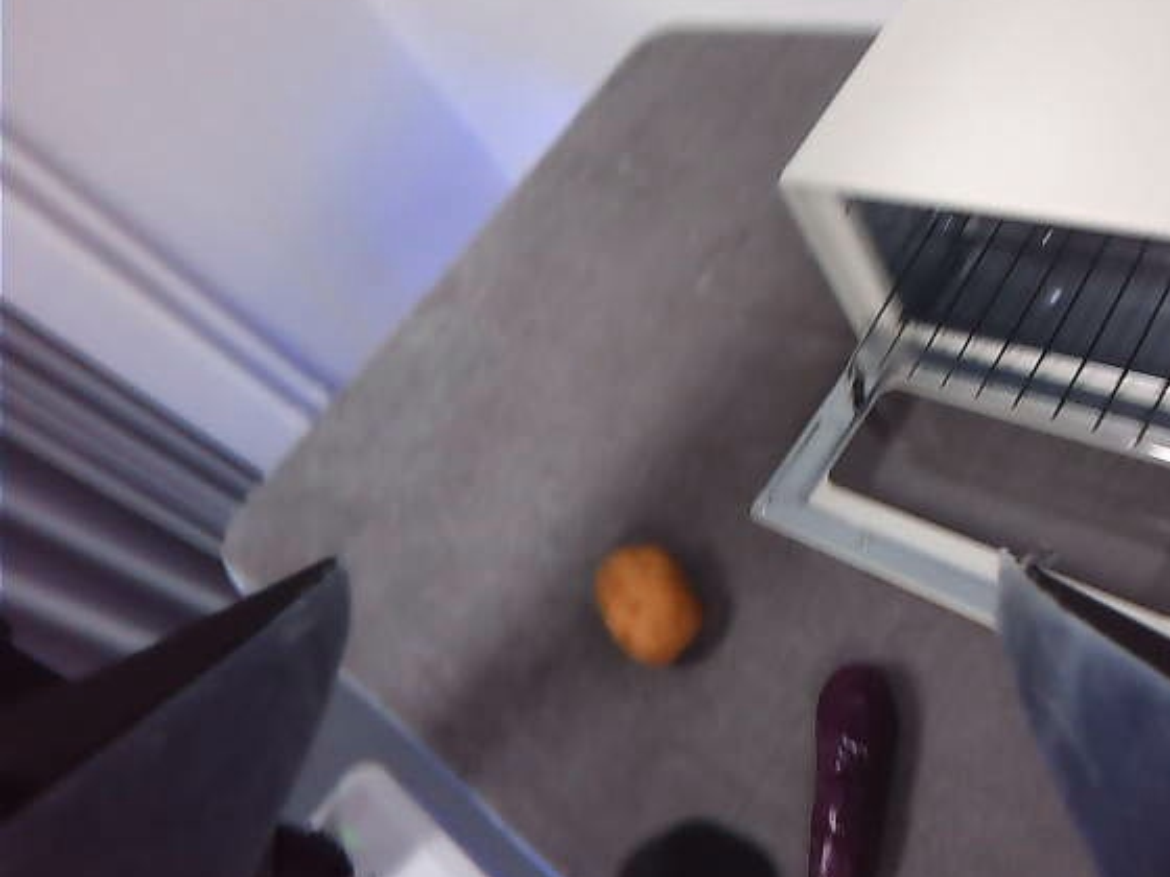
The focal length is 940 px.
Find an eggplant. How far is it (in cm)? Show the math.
Pixel: (857, 710)
Edges: (816, 783), (889, 786)
Size in pixels = √((889 - 816)² + (786 - 783)²) = 73 px
True size ≈ 4.2 cm
Depth = focal length × true size / size in pixels = 940 × 4.2 / 73 = 54.1 cm
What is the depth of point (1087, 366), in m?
0.575
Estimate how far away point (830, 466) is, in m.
0.624
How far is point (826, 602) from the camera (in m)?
0.613
